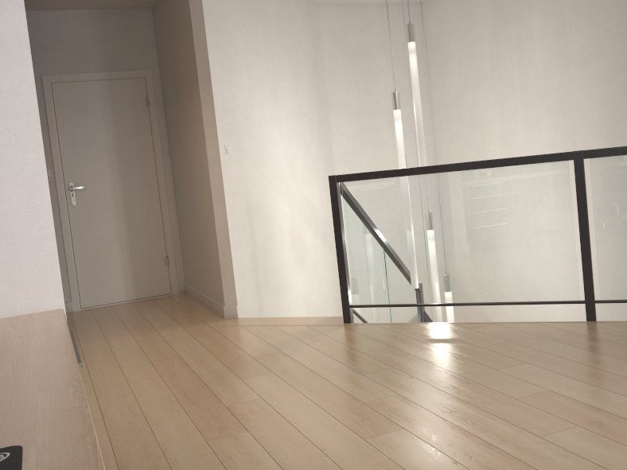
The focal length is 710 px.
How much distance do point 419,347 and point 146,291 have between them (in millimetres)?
3435

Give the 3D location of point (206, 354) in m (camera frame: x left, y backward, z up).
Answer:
(0.66, -4.35, -0.73)

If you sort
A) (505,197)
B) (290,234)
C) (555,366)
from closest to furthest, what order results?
(555,366)
(505,197)
(290,234)

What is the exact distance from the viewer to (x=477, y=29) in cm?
673

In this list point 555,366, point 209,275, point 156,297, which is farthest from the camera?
point 156,297

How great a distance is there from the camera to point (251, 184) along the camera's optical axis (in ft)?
18.5

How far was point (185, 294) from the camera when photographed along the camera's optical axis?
6677mm

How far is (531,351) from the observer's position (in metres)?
3.68

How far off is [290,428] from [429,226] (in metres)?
1.93

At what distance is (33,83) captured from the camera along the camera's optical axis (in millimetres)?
1970

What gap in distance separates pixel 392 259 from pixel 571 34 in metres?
2.55

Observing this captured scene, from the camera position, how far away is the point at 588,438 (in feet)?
8.41

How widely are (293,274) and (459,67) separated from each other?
2.76 meters

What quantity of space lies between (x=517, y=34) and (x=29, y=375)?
5.79 m

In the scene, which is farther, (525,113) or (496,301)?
(525,113)

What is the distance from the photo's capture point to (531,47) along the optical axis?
606 centimetres

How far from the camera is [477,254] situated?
4.39 metres

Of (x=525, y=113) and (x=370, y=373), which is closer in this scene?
(x=370, y=373)

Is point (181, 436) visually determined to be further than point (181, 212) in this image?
No

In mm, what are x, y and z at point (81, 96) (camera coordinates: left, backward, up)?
(2097, -6339, 1252)

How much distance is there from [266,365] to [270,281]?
1901 millimetres

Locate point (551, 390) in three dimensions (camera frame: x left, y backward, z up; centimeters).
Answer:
(-104, -309, -67)

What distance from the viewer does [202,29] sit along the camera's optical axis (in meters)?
5.14
